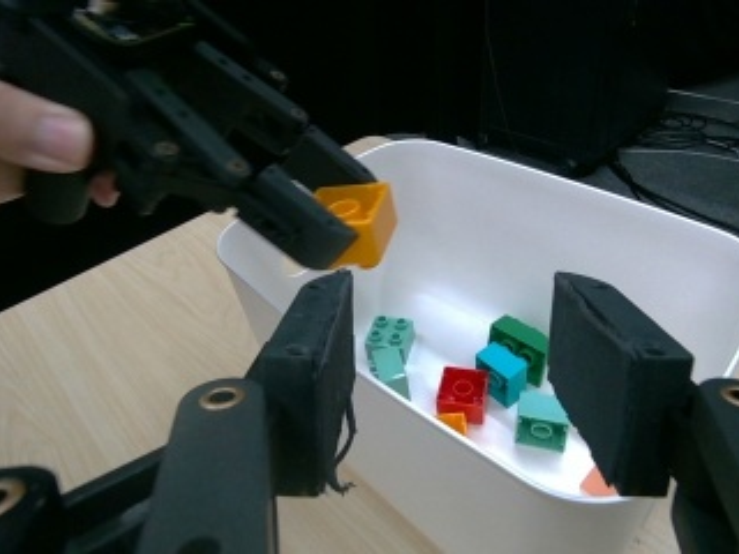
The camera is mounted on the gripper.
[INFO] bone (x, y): Not in this picture
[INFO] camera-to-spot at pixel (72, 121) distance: 15.4 cm
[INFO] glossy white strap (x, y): Glossy white strap not visible
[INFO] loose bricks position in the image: (495, 375)
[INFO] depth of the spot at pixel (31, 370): 45.2 cm
